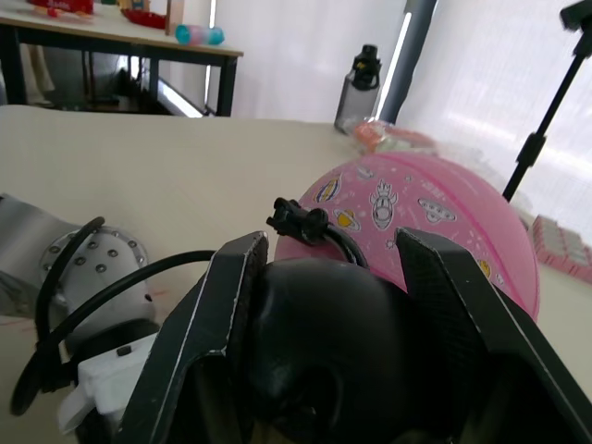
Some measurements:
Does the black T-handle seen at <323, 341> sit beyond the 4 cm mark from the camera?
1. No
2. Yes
2
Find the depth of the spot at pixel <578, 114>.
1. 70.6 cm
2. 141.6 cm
1
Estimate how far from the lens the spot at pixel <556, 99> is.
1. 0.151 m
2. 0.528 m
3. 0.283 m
2
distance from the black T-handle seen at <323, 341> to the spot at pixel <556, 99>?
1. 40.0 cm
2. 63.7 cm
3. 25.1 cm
2
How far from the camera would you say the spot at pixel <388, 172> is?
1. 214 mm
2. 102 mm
1
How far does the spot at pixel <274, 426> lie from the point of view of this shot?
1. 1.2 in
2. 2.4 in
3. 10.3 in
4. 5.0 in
2
